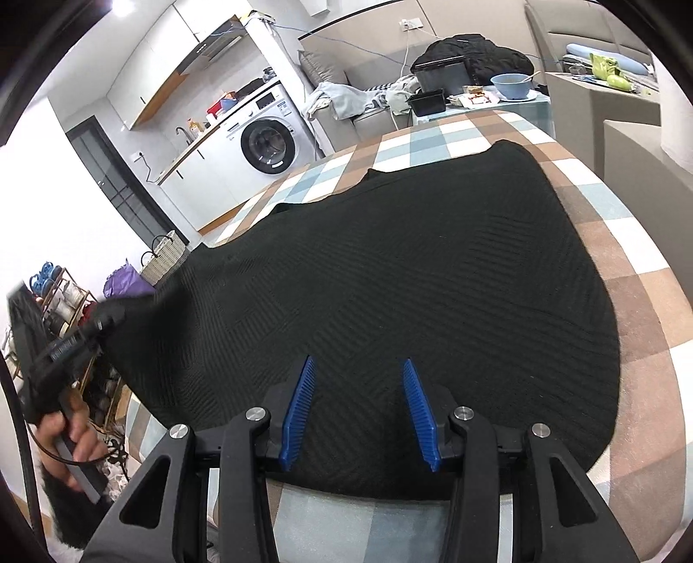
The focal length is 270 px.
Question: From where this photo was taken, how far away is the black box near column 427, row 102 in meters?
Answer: 1.018 metres.

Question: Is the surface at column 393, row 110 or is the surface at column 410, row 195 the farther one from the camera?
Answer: The surface at column 393, row 110.

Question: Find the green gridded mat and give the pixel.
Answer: Not in frame.

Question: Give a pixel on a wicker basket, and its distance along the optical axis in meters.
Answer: column 165, row 256, 1.486 metres

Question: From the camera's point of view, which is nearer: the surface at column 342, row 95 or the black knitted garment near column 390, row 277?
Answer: The black knitted garment near column 390, row 277.

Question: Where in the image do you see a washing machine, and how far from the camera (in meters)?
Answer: column 269, row 143, 2.184 metres

